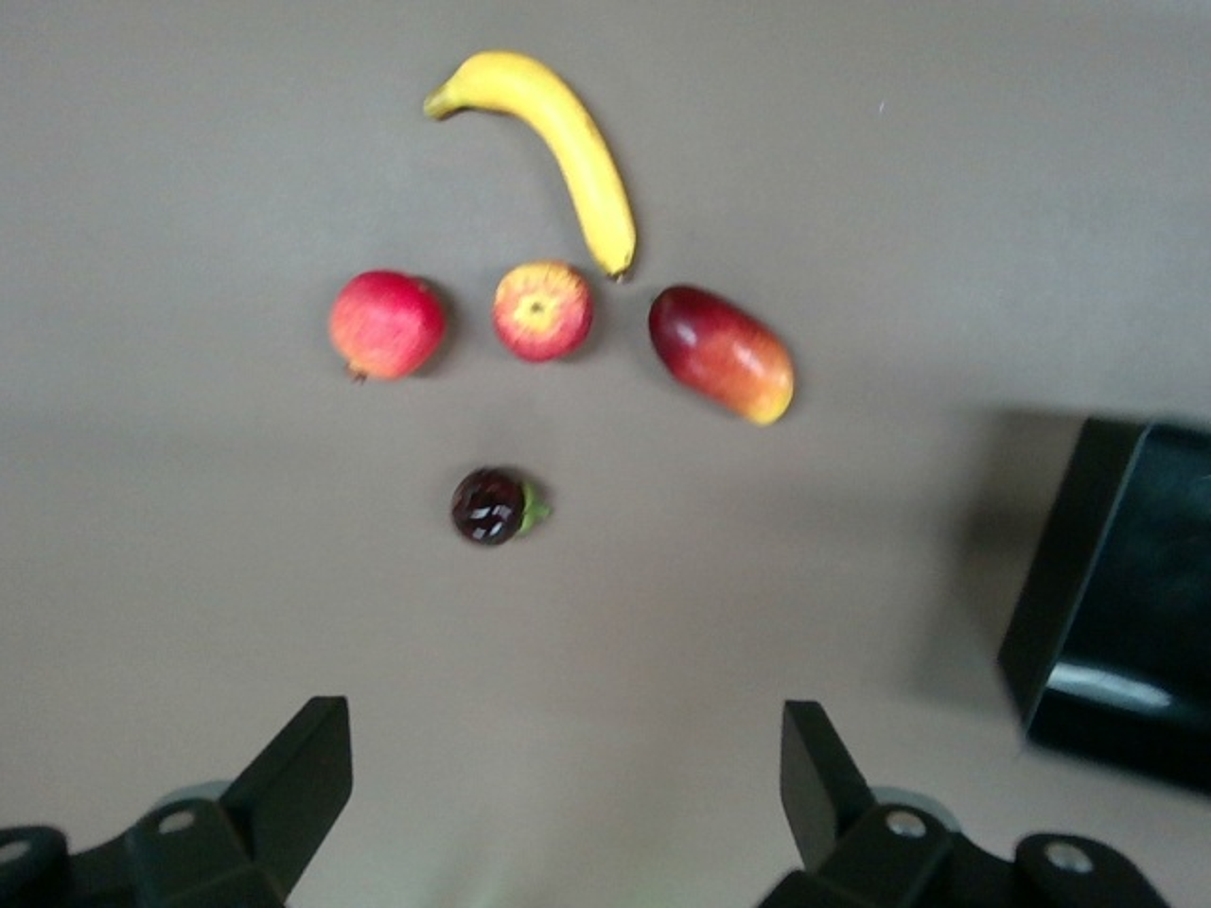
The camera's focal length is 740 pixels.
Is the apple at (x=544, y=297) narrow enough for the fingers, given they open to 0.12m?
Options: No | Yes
Yes
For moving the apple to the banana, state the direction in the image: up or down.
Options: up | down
up
